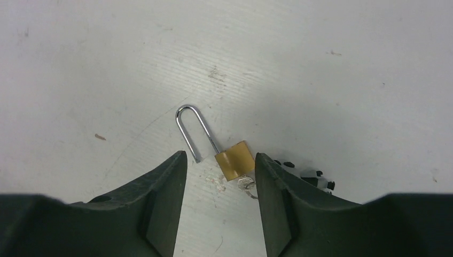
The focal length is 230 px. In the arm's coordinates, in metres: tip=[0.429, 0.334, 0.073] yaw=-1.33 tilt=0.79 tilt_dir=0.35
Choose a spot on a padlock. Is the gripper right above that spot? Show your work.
Padlock: pixel (235, 160)
Going straight down, the gripper lands at: (229, 142)
Offset right in the image ~ 0.007 m
Offset up in the image ~ -0.015 m
Image right, in the arm's axes = (cos(yaw), sin(yaw)) = (cos(-1.33), sin(-1.33)) = (0.238, -0.971)
Image up, in the arm's axes = (-sin(yaw), cos(yaw)) = (0.971, 0.238)
Move = offset right * image right + offset up * image up = 0.007 * (0.238, -0.971) + (-0.015) * (0.971, 0.238) = (-0.013, -0.010) m
Target = tip + move = (0.429, 0.334) + (-0.013, -0.010) = (0.416, 0.324) m
Length of the move = sqrt((-0.013)**2 + (-0.010)**2) = 0.016 m
Lined up (within 0.02 m)? 0.016 < 0.02, so yes
